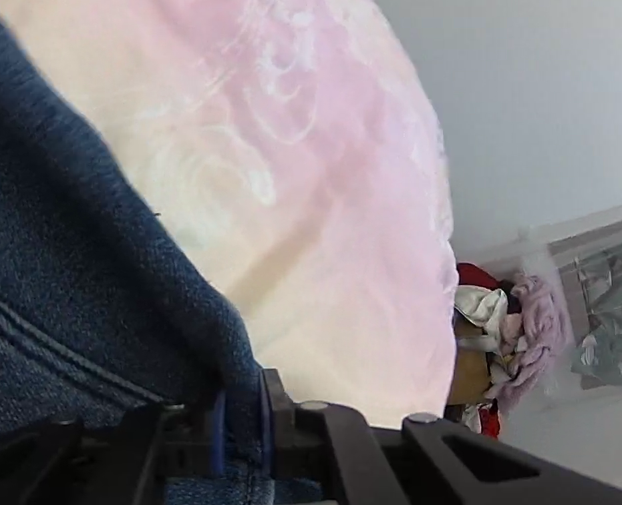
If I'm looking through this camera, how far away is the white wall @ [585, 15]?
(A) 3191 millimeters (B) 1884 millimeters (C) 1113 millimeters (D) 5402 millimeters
C

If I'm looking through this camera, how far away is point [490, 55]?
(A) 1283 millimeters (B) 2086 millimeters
A

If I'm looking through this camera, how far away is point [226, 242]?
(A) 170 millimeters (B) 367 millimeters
A

